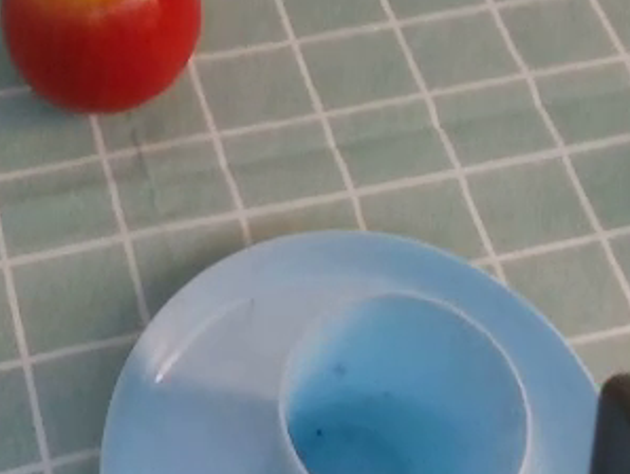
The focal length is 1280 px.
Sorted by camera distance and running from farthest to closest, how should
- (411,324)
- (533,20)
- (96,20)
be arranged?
(533,20) → (96,20) → (411,324)

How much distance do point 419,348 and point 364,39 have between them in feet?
0.643

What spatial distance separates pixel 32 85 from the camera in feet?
1.717

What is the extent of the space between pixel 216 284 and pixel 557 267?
145mm

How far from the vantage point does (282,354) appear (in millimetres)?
499

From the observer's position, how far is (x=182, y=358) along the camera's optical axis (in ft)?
1.600

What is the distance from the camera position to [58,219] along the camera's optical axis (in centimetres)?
52.0

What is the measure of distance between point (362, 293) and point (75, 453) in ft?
0.420

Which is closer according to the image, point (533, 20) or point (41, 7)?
point (41, 7)

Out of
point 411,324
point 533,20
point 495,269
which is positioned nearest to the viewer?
point 411,324

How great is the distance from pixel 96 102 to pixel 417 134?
14.3 cm

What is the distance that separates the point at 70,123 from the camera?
54.2 cm

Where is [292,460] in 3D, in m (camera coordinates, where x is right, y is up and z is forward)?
(-0.007, -0.067, 0.396)

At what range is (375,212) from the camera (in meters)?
0.544

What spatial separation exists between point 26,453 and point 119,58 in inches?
6.11

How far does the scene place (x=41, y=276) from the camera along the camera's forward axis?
507 millimetres

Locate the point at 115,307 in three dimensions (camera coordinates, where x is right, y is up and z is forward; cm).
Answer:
(-7.9, -2.8, 50.5)

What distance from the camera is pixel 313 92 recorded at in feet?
1.868

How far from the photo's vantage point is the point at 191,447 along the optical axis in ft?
1.569

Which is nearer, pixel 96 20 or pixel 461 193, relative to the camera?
pixel 96 20

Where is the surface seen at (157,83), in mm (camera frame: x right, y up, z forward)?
(-65, 63, 523)

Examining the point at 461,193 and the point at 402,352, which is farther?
the point at 461,193

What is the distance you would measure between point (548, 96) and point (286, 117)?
0.120 meters
